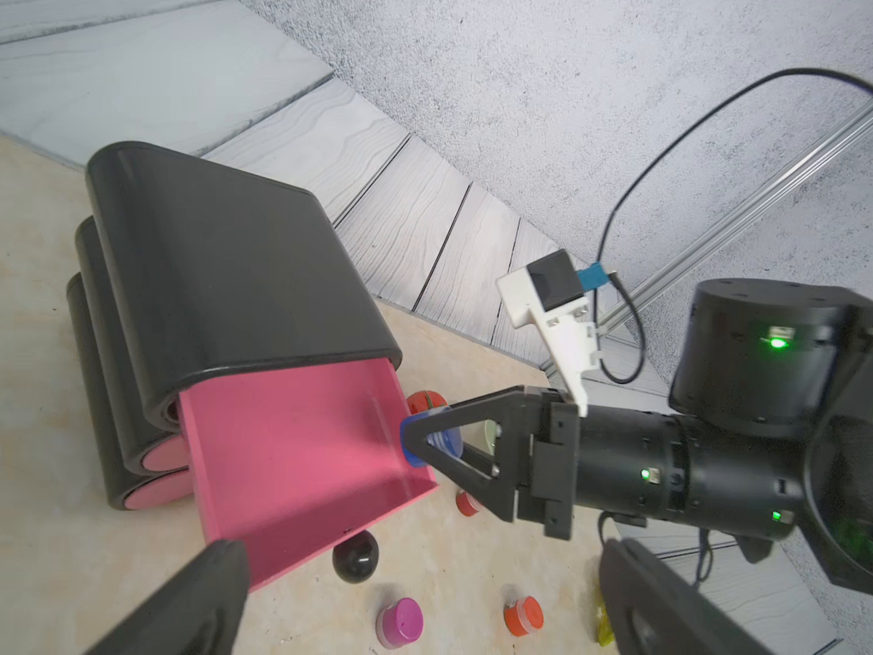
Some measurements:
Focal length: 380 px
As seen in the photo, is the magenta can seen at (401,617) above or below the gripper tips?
below
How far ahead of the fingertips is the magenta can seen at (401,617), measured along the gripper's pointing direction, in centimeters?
13.5 centimeters
